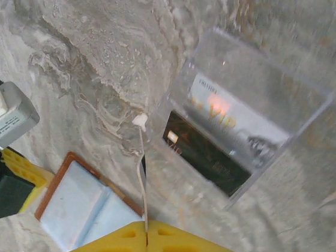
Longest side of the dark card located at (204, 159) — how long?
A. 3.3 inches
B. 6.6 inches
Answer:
A
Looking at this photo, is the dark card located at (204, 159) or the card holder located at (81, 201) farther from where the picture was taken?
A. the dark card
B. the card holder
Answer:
B
